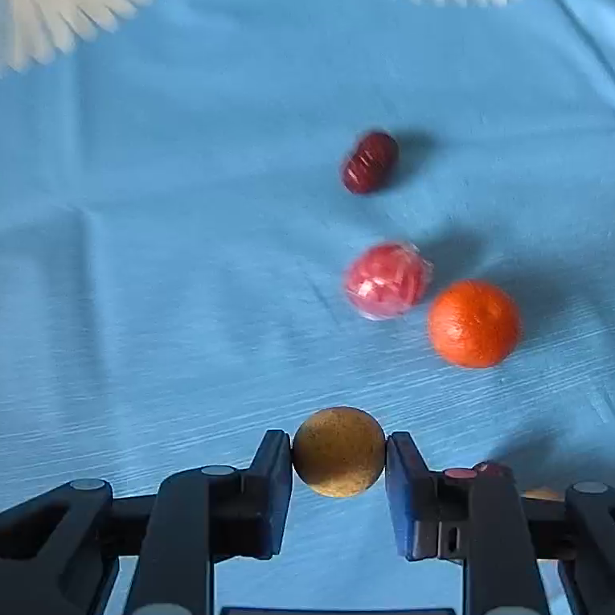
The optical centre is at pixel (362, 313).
Input: Please state where the dark red date is relative to the camera as three numbers (x, y, z) in inches, using axes x right, y up, z forward.
Output: (0.5, 2.5, 10.5)
